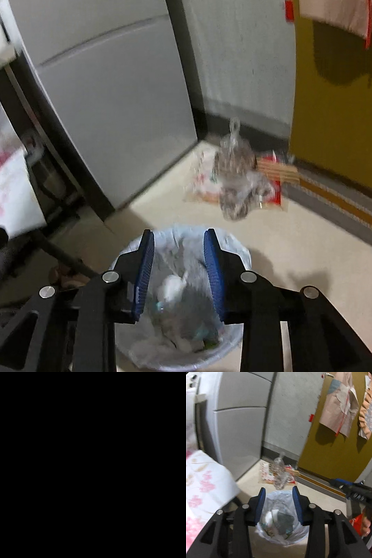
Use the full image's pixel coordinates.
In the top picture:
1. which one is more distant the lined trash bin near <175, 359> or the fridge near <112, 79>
The fridge.
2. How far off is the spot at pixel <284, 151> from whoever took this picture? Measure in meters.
0.788 meters.
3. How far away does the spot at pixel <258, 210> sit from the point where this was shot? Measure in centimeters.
70.2 centimeters.
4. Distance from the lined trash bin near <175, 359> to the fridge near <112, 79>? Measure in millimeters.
708 millimeters.
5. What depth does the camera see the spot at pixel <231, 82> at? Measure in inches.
29.1 inches.
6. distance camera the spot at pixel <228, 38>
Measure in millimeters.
604 millimeters.
